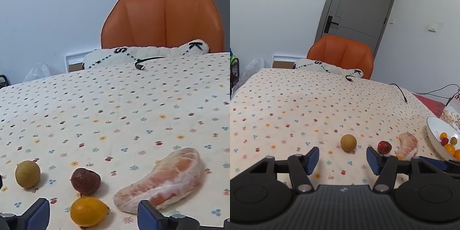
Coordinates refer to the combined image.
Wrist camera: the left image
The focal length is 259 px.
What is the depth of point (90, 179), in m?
0.220
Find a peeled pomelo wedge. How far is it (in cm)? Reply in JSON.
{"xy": [165, 180], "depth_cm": 19.5}
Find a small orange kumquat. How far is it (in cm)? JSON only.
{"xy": [89, 211], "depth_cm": 19.0}
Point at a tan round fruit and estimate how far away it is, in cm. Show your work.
Pixel: (28, 174)
Opposite edges: (27, 160), (27, 189)
Size in the image = 189 − 160 = 29 px
Physical size ≈ 2.9 cm
Distance = focal length × physical size / size in the image = 259 × 2.9 / 29 = 25.9 cm
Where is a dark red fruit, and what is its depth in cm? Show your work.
Pixel: (85, 181)
Opposite edges: (75, 170), (96, 192)
Size in the image = √((96 − 75)² + (192 − 170)²) = 30 px
Physical size ≈ 2.7 cm
Distance = focal length × physical size / size in the image = 259 × 2.7 / 30 = 23.3 cm
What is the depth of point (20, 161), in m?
0.304
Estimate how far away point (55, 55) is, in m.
1.793
